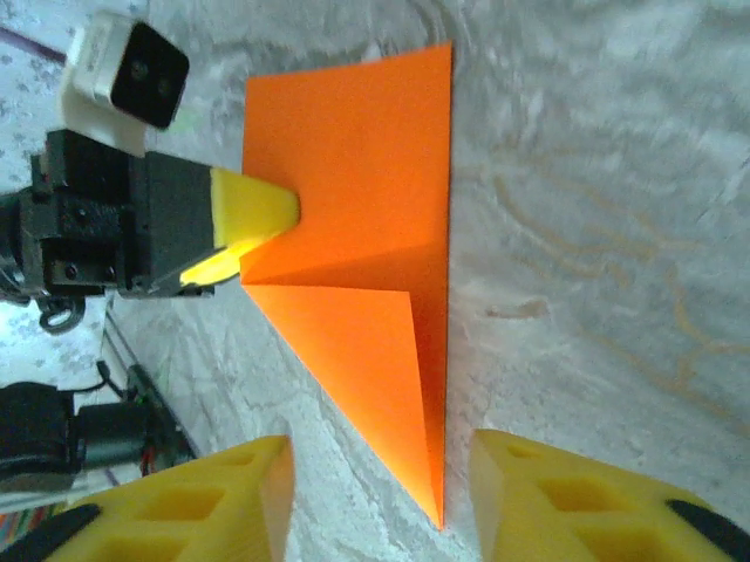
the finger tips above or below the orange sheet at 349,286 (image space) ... below
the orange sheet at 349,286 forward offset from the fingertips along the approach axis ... 0.107 m
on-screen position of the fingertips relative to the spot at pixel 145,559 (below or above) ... above
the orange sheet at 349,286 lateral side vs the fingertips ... left
